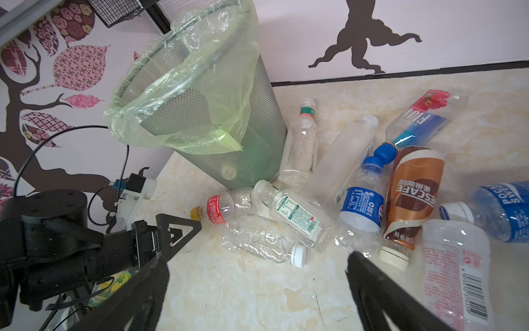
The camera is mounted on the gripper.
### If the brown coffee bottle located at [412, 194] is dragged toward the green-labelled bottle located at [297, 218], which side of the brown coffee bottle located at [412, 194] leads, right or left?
Left.

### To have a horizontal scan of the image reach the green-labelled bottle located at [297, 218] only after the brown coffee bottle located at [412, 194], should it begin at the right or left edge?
Right.

